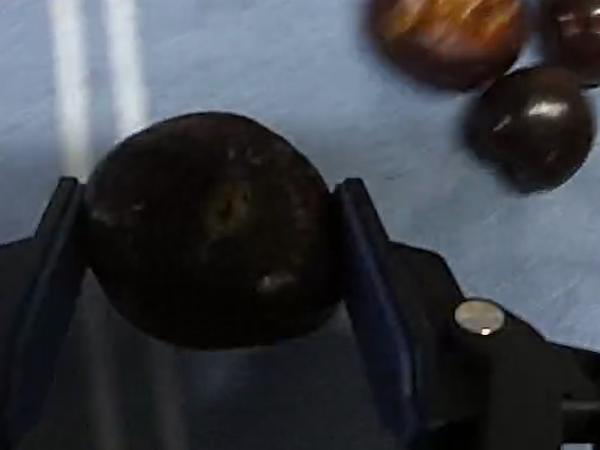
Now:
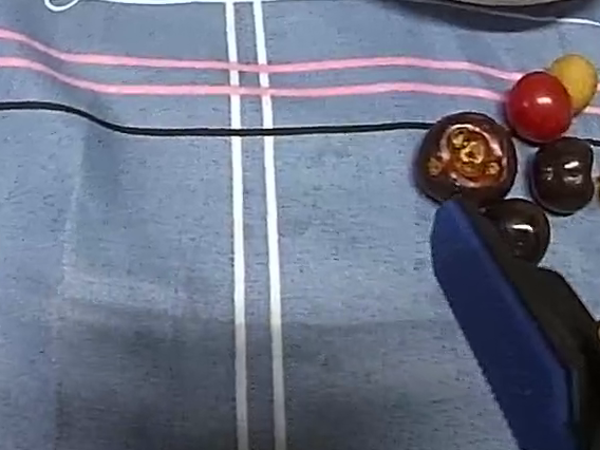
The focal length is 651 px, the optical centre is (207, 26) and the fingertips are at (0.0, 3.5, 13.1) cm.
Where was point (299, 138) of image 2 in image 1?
out of view
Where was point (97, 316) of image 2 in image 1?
out of view
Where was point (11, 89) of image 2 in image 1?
out of view
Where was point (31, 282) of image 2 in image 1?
out of view
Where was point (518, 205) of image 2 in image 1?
[537, 76]
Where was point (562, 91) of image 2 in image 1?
out of view
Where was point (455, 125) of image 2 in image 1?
out of view
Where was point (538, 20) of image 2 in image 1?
out of view
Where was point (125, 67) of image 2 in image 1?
out of view
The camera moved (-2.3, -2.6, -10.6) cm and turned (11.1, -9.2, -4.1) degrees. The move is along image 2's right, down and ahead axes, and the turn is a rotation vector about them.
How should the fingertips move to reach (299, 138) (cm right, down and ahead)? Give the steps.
Same point in image 1: out of view, so can't triangulate
Depth by eye ≈ 27.0 cm
Right of the camera ≈ 3.9 cm
Down from the camera ≈ 4.8 cm
Offset = (right, down, depth) − fingertips = (3.9, 4.8, 27.0) − (0.0, 3.5, 13.1) = (3.9, 1.3, 13.9) cm
Between the fingers? no
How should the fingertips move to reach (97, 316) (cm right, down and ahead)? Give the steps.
Same point in image 1: out of view, so can't triangulate
Depth by eye ≈ 21.8 cm
Right of the camera ≈ -4.0 cm
Down from the camera ≈ 10.6 cm
Offset = (right, down, depth) − fingertips = (-4.0, 10.6, 21.8) − (0.0, 3.5, 13.1) = (-4.0, 7.1, 8.7) cm
Between the fingers? no
